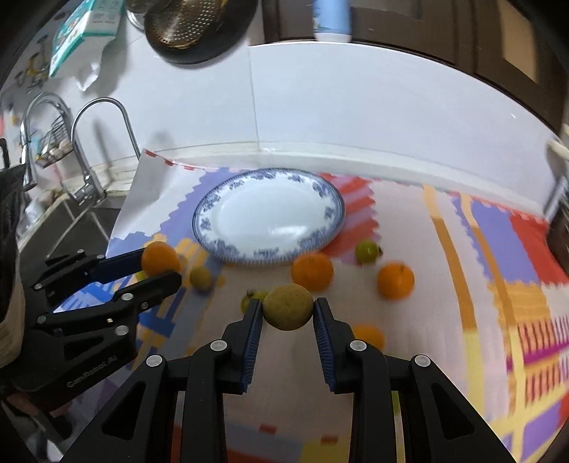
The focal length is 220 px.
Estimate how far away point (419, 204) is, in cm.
31.2
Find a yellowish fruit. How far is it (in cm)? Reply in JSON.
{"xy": [202, 280], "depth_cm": 21.1}
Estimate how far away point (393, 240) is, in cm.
26.1
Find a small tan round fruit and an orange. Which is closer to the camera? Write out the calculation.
Small tan round fruit: at (287, 307), depth ~ 10.8 cm
Orange: at (313, 270), depth ~ 19.9 cm
Compare the depths: 10.8 < 19.9
Closer: small tan round fruit
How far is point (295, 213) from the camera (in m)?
0.30
